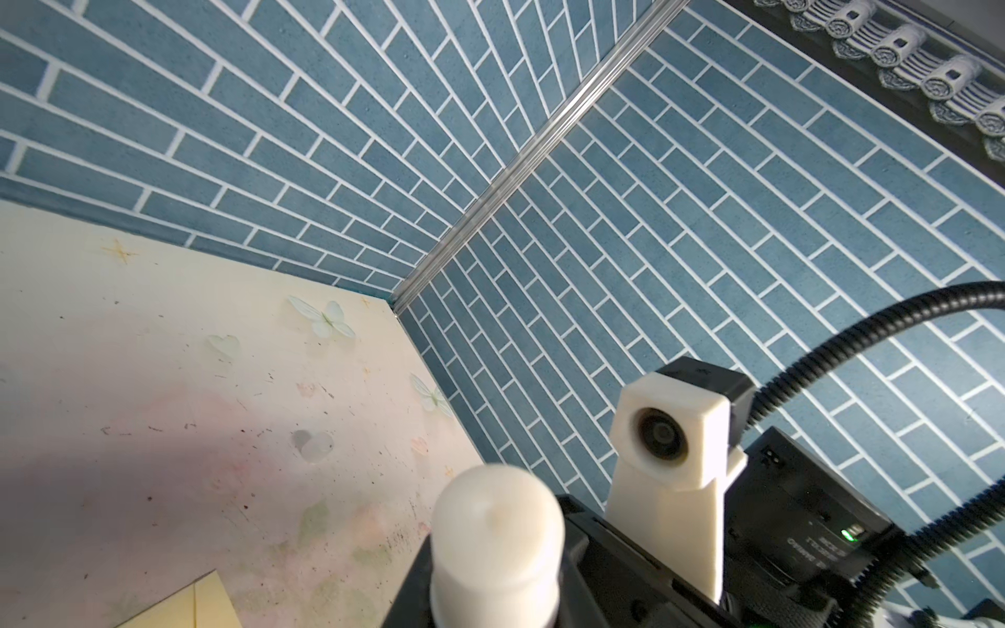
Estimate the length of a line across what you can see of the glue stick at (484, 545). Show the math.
Actual size ≈ 2.3 cm
Endpoints: (432, 545), (563, 546)
Size in the image = √((563 - 432)² + (546 - 545)²) = 131 px
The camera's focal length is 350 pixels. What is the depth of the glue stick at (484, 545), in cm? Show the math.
Distance from the camera = focal length · actual size / size in the image = 350 · 2.3 / 131 = 6.1 cm
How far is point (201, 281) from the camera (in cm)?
44.1
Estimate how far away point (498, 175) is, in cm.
74.1
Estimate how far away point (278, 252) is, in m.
0.575
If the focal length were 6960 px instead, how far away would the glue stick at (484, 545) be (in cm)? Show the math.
Distance from the camera = focal length · actual size / size in the image = 6960 · 2.3 / 131 = 122.2 cm
